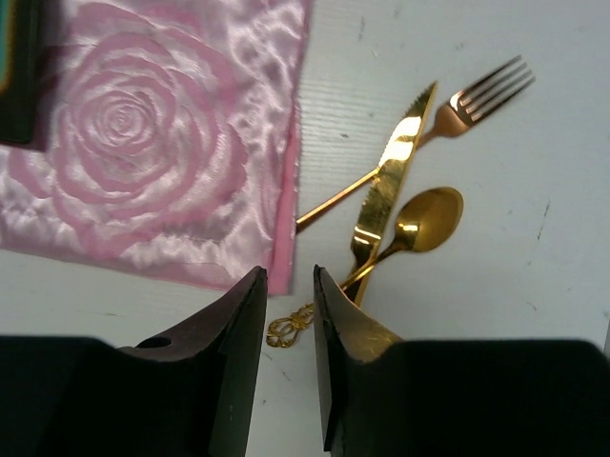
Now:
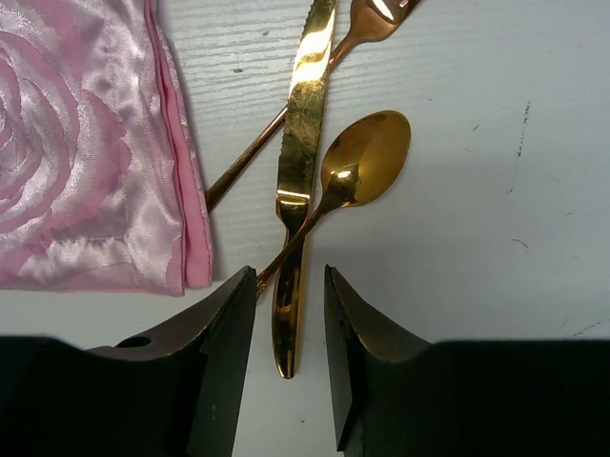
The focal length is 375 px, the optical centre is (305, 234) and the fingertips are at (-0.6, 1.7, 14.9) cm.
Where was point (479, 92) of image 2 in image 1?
[516, 188]
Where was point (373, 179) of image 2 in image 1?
[430, 235]
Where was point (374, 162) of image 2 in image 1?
[433, 223]
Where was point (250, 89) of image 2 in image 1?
[350, 151]
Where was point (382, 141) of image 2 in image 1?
[442, 208]
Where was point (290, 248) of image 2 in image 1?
[353, 277]
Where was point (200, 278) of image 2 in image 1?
[278, 287]
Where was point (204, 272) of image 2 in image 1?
[282, 283]
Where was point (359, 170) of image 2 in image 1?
[420, 227]
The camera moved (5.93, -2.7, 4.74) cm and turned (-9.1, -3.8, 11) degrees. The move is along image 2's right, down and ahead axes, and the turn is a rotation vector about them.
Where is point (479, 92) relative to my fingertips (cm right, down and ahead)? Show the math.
In image 1: (516, 188)
Lens distortion: small
With the camera's turn undone = (516, 188) rotated by (9.1, 3.8, -11) degrees = (540, 77)
Shift in x = 540 - 479 = 61 px
Pixels from centre = 540 - 305 = 235 px
Depth = (focal length * move right - pixels from centre * move ahead) / shift = (375 * 5.93 - 235 * 4.74) / 61 = (2223.75 - 1113.9) / 61 = 1109.85 / 61 = 18.2 cm
Right of the camera ~ 8.6 cm
Down from the camera ~ -7.0 cm
From the fingertips = (right, down, depth) - fingertips = (8.6, -7.0, 18.2) - (-0.6, 1.7, 14.9) = (9.2, -8.7, 3.3) cm
Is that point where the fingertips would close? no
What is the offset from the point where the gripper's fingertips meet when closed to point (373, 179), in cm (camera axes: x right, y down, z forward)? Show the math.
In image 1: (430, 235)
Lens distortion: small
With the camera's turn undone = (430, 235) rotated by (9.1, 3.8, -11) degrees = (453, 147)
Shift in x = 453 - 373 = 80 px
Pixels from centre = 453 - 305 = 148 px
Depth = (focal length * move right - pixels from centre * move ahead) / shift = (375 * 5.93 - 148 * 4.74) / 80 = (2223.75 - 701.52) / 80 = 1522.23 / 80 = 19.0 cm
Right of the camera = (x - centre x) * depth / focal length = (373 - 305) * 19.0 / 375 = 3.4 cm
Down from the camera = (y - centre y) * depth / focal length = (179 - 234) * 19.0 / 375 = -2.8 cm
From the fingertips = (right, down, depth) - fingertips = (3.4, -2.8, 19.0) - (-0.6, 1.7, 14.9) = (4.0, -4.5, 4.1) cm
Is that point where the fingertips would close? no
